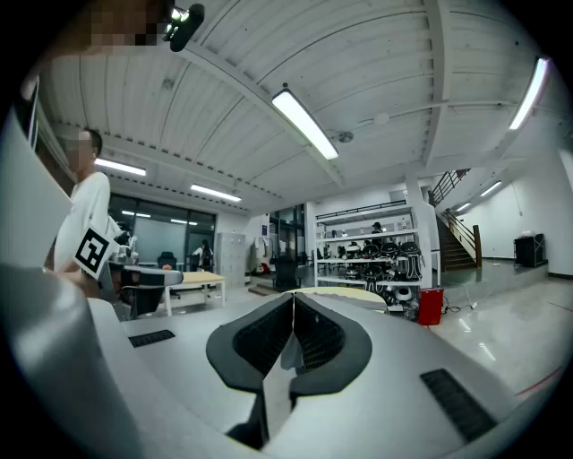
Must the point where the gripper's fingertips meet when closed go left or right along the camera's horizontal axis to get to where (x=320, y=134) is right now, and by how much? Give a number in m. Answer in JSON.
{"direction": "right", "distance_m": 0.324}

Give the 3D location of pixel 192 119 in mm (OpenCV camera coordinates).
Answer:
(-1310, -1442, 1233)

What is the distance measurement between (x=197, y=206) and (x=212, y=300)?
9.417 feet

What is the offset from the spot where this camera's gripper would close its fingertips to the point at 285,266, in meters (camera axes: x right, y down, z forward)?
(-0.164, 0.776, 2.932)

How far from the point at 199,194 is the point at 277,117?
3.449 meters

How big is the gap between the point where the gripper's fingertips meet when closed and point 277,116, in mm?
1787

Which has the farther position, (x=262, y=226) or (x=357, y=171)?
(x=262, y=226)

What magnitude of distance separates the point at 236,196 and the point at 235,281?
2.713 m

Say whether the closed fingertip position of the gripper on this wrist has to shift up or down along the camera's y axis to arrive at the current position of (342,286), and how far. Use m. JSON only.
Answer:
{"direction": "down", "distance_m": 1.033}

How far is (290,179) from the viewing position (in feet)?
10.027

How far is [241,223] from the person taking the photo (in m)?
4.985

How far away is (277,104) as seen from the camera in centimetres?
99.4

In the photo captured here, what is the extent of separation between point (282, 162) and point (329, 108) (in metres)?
1.292

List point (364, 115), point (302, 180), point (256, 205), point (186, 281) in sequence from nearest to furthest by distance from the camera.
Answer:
1. point (364, 115)
2. point (186, 281)
3. point (302, 180)
4. point (256, 205)

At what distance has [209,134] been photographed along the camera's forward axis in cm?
153.6

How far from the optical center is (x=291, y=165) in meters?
2.494

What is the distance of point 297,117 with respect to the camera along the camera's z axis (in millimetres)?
1154

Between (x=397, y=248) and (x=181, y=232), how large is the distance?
5424 millimetres

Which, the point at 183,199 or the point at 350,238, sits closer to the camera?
the point at 350,238

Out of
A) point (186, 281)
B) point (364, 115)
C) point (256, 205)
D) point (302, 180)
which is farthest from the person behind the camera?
point (256, 205)

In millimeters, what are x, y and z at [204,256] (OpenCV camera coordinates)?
(-2688, 806, 3688)

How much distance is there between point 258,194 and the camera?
3.445m

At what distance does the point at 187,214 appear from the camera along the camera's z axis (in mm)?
3740

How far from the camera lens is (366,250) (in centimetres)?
221.4

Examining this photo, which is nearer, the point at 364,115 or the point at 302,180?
the point at 364,115

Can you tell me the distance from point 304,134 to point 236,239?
12.599ft

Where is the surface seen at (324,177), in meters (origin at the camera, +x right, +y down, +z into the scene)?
(0.725, -1.214, 2.933)
